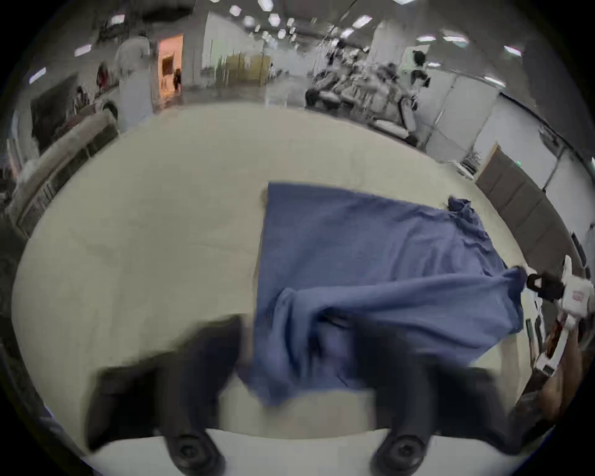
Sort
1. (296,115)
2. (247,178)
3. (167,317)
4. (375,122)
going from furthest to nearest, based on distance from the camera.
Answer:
(375,122) > (296,115) > (247,178) > (167,317)

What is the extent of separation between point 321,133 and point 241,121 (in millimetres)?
256

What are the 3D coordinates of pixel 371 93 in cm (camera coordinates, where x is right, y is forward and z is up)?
(147.4, 252.9, 291.6)

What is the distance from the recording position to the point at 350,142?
48.2 cm

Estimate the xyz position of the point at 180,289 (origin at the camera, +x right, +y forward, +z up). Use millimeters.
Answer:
(-122, 152, -53)

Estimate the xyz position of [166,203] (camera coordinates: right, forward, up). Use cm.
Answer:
(-19.7, 21.4, 5.3)

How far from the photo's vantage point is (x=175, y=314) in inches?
5.41

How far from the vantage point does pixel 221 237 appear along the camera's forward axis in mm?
197

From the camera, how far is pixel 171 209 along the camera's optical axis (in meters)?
0.208

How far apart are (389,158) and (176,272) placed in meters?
0.613

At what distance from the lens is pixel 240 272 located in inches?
6.97

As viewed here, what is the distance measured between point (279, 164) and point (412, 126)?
258.6 centimetres

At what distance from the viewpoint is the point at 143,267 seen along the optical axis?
15.3 cm

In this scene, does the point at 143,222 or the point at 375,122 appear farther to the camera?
the point at 375,122

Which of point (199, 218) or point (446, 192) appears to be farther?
point (446, 192)

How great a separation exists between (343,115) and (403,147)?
9.988 feet

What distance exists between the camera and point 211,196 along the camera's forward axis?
0.770 ft

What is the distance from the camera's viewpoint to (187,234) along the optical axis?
19.0cm

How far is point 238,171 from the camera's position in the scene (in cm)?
28.1

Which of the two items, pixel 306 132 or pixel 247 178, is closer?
pixel 247 178

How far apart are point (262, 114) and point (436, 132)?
10.778 feet

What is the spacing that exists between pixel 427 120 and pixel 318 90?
2168mm

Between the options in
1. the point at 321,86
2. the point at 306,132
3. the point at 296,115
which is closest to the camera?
the point at 306,132
